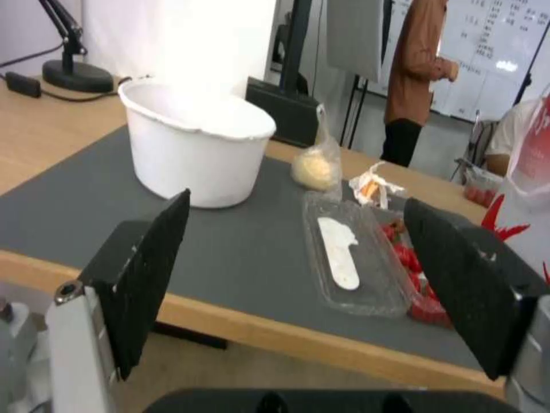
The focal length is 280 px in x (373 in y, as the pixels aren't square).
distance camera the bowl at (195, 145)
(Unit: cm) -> 34.7
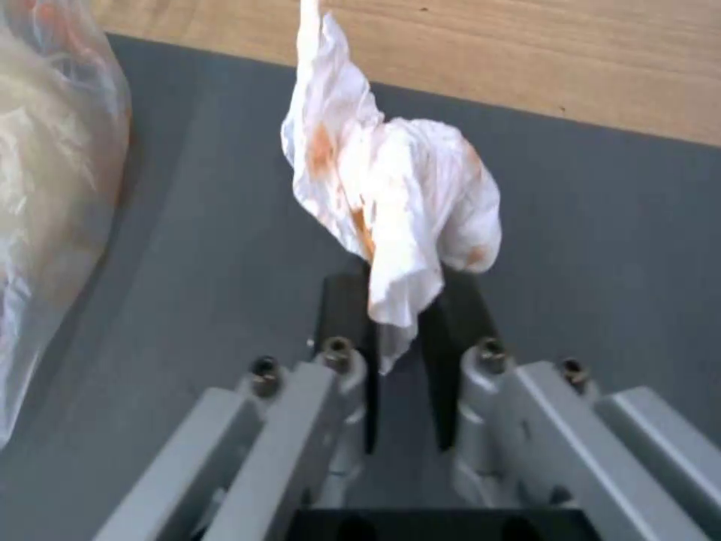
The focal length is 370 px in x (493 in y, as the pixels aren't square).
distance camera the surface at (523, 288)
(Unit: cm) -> 12.1
